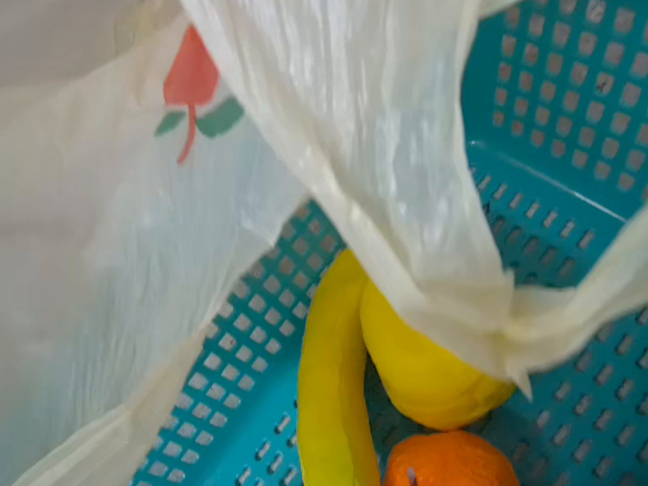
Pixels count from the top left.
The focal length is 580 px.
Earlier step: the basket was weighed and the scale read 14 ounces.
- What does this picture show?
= A teal plastic basket holds a banana-shaped yellow fruit, another yellow fruit and an orange one, partly covered by a whitish plastic bag with a red flower design.
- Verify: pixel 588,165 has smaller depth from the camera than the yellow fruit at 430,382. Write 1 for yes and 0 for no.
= 0
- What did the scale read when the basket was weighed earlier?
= The scale read 14 ounces.
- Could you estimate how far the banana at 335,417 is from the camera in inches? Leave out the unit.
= 8.9
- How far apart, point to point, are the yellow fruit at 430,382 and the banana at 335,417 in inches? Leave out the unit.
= 1.5
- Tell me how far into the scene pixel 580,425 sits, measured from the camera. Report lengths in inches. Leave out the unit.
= 9.7
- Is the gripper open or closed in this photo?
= Can't tell; no gripper is visible.
